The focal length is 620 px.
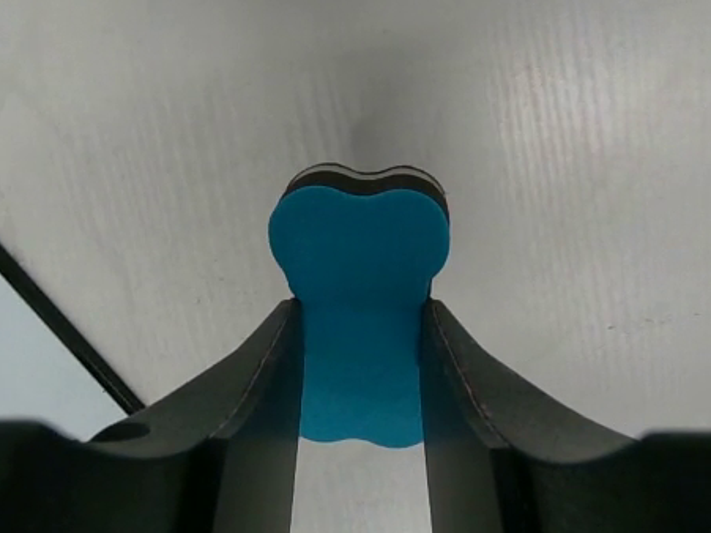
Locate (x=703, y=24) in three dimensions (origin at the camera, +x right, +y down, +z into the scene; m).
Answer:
(0.106, -0.073, 0.181)

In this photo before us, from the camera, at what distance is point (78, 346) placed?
0.796 ft

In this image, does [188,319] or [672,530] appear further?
[188,319]

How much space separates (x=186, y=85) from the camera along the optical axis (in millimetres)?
207

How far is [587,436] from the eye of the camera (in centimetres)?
7.2

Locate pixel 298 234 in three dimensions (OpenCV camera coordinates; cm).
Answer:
(-1.3, -0.7, 13.8)

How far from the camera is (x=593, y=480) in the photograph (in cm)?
4.3

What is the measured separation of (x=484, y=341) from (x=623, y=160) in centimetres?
7.8

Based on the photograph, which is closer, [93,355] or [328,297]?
[328,297]

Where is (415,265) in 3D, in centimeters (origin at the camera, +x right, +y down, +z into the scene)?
(1.4, 0.0, 13.9)

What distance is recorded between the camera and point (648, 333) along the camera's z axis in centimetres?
21.3

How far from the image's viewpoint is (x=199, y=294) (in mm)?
230

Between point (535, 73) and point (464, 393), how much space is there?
0.135 metres

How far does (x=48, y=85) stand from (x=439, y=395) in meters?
0.185

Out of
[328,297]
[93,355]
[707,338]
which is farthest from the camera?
[93,355]

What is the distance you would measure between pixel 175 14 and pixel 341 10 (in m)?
0.055

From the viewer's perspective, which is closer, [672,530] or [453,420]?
[672,530]

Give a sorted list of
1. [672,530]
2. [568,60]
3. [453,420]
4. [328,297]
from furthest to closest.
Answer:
1. [568,60]
2. [328,297]
3. [453,420]
4. [672,530]

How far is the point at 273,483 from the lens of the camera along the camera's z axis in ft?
0.314

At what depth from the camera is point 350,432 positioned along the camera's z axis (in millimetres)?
160

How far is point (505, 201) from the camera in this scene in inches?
8.06

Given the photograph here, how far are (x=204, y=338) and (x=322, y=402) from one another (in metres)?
0.094

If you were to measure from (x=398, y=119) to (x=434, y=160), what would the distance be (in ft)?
0.059
